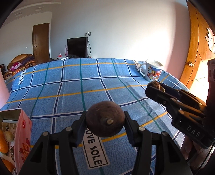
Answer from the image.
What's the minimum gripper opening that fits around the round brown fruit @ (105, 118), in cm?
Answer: Width-wise, the round brown fruit @ (105, 118) comes in at 4.7 centimeters.
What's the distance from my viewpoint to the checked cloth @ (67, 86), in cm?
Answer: By my estimate, the checked cloth @ (67, 86) is 26.6 centimeters from the camera.
